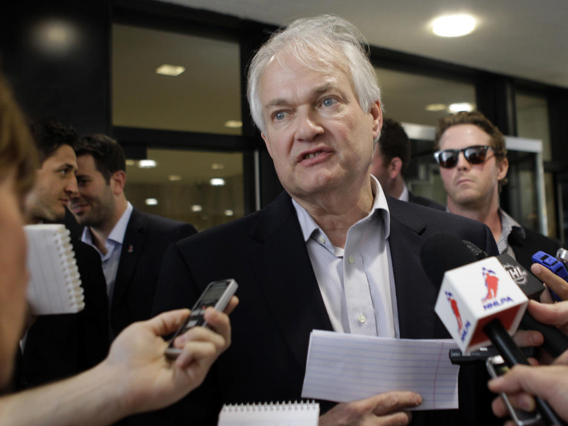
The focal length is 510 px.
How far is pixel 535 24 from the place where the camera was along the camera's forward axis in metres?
4.27

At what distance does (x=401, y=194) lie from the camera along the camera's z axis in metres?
3.52

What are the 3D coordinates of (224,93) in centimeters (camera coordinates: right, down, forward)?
(-47, -95, 408)

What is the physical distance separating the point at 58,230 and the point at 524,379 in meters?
0.78

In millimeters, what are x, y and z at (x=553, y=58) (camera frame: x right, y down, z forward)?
(2703, -1549, 5138)

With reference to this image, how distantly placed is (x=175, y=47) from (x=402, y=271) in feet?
9.87

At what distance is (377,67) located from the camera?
4.91 meters

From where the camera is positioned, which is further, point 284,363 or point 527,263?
point 527,263

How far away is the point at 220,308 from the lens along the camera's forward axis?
92 centimetres

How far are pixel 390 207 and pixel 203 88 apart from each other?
2711 millimetres

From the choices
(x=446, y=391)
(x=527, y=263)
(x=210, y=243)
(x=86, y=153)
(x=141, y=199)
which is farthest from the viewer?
(x=141, y=199)

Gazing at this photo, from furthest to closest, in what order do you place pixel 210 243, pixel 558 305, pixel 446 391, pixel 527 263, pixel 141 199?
pixel 141 199 > pixel 527 263 > pixel 210 243 > pixel 446 391 > pixel 558 305

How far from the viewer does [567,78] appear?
582 centimetres

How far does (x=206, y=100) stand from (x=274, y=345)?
2970 millimetres

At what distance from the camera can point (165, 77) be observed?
150 inches

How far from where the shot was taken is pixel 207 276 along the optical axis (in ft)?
4.66

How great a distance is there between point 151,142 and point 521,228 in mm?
2457

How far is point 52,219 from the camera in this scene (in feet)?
8.49

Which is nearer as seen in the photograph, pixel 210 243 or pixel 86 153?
pixel 210 243

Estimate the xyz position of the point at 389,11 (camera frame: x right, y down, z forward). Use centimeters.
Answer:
(80, -153, 388)

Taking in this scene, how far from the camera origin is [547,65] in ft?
17.5

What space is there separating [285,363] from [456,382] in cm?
42

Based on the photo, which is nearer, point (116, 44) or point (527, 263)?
point (527, 263)
